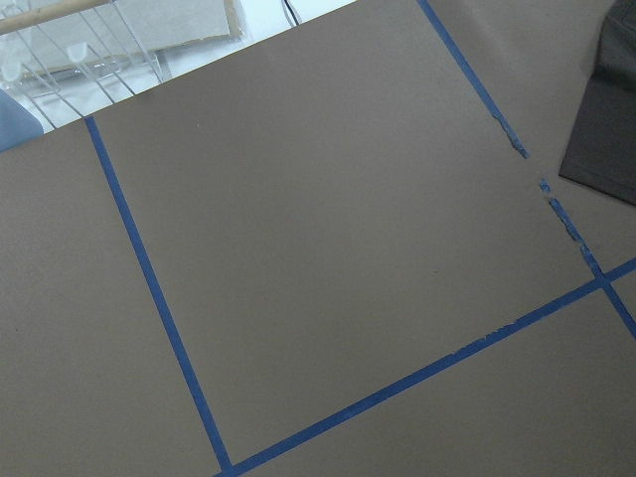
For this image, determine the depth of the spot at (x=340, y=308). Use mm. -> Looks like 454 mm.
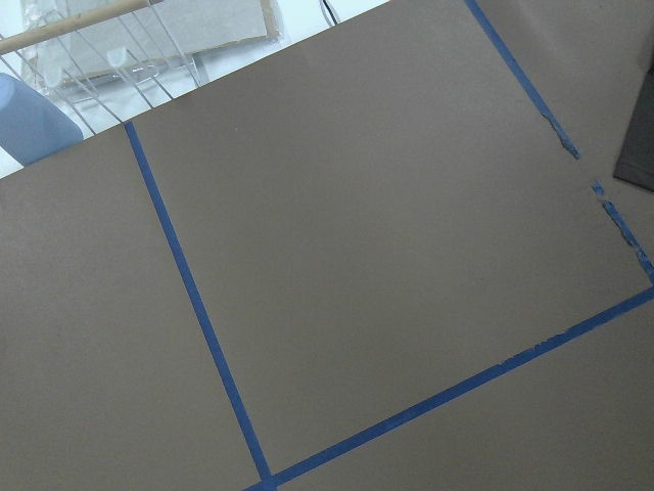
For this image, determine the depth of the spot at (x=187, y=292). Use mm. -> Looks like 473 mm.
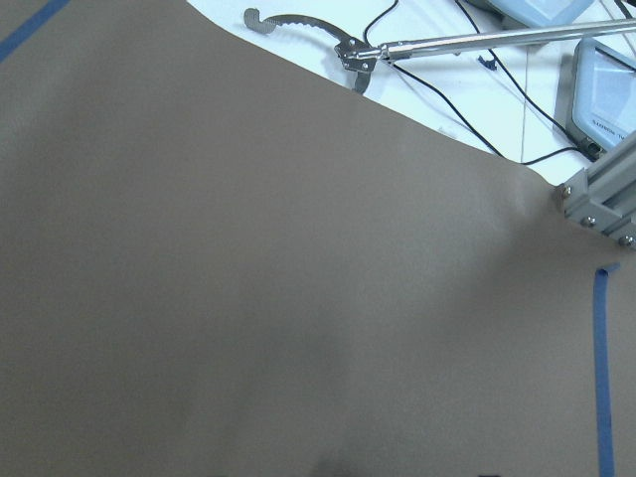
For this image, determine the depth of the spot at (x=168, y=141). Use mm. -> Looks like 269 mm.
